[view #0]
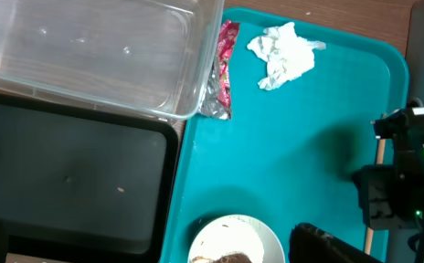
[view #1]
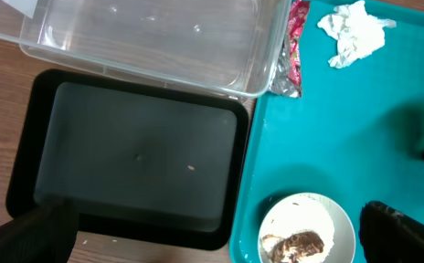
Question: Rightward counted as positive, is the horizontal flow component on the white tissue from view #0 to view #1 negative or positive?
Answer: positive

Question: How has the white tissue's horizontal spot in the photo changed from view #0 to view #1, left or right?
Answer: right

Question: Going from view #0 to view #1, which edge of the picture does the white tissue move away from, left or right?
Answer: left

